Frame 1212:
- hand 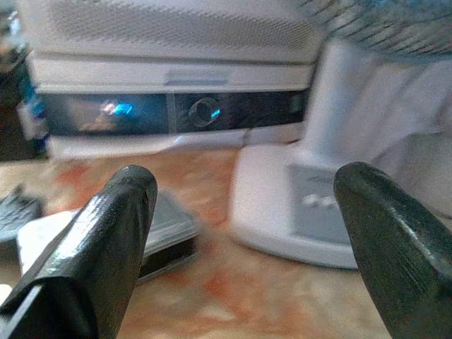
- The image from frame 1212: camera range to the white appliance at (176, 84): 518 millimetres
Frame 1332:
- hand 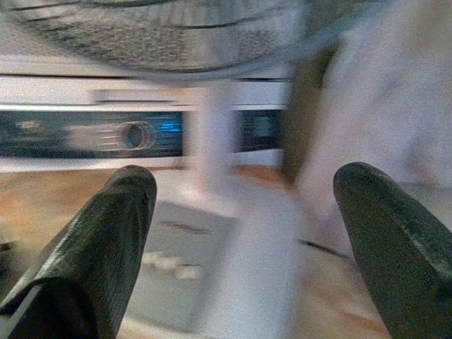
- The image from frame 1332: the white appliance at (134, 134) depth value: 516 millimetres
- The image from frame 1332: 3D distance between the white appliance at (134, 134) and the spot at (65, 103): 121 millimetres
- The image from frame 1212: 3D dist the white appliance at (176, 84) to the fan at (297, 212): 327 millimetres
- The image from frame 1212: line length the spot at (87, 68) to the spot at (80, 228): 465 millimetres
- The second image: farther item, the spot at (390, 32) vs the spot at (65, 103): The spot at (65, 103)
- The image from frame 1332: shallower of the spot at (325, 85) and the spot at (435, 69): The spot at (435, 69)
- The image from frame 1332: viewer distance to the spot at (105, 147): 515 millimetres
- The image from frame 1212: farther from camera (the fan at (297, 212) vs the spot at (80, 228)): The fan at (297, 212)
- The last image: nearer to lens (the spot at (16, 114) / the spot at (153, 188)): The spot at (153, 188)
